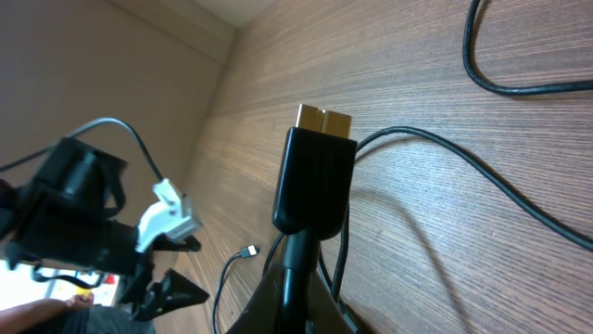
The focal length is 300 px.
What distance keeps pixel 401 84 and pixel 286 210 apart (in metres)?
0.259

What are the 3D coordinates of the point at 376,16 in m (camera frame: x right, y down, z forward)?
(0.100, -0.180, 0.359)

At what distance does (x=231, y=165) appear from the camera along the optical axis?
592 mm

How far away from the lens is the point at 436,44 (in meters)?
0.274

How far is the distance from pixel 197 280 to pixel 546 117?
55.8 cm

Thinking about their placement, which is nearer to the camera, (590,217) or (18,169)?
(590,217)

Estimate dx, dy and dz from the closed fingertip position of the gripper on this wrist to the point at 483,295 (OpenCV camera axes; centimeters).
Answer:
(11.9, 4.6, 9.1)

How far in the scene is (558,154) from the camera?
0.580ft

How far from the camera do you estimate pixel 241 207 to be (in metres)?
0.500

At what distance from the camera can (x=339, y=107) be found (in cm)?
36.5

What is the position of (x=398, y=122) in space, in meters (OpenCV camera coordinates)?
(0.100, -0.041, 0.283)

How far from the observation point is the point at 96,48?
72.9 cm

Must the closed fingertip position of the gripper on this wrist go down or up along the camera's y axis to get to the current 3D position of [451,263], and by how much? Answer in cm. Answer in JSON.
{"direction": "down", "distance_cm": 3.3}

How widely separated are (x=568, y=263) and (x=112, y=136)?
0.878 m

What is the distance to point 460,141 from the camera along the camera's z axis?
0.228 metres

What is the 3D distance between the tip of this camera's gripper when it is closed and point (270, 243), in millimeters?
311

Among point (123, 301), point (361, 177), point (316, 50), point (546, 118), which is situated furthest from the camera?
point (316, 50)

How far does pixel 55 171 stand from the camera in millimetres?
298

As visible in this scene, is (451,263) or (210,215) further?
(210,215)

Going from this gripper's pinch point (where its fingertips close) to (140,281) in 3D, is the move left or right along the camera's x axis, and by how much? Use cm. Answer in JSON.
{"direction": "left", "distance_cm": 16.8}

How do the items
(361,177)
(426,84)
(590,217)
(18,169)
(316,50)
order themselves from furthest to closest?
(18,169) → (316,50) → (361,177) → (426,84) → (590,217)

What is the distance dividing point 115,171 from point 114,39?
58.4cm

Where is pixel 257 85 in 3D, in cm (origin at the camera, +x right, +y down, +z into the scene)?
(-7.3, -16.3, 60.9)

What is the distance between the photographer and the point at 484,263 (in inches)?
7.51

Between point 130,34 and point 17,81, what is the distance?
0.873ft

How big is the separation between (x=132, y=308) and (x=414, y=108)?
1.200 ft

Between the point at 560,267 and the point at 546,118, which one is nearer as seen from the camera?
the point at 560,267
